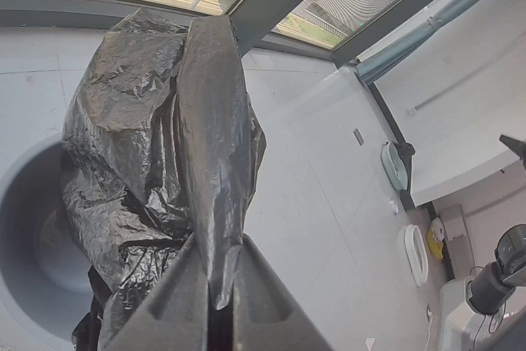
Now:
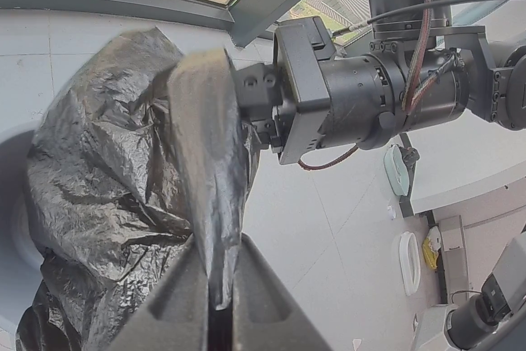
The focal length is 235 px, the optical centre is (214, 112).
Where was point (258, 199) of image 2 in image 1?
[268, 200]
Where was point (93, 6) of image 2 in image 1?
[97, 22]
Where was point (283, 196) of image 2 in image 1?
[292, 197]
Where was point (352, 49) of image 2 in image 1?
[341, 52]
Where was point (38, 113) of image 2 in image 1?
[52, 129]
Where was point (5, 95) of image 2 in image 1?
[17, 112]
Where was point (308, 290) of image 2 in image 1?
[326, 286]
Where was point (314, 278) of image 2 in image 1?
[330, 275]
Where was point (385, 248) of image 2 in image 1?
[392, 242]
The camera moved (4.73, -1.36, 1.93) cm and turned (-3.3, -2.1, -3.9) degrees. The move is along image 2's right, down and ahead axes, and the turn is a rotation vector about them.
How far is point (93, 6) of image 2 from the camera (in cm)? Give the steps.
In image 1: (97, 22)
Lens distortion: too large to triangulate
Estimated depth ~ 56.2 cm
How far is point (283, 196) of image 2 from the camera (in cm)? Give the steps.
In image 1: (292, 197)
Lens distortion: too large to triangulate
Estimated depth ~ 72.9 cm
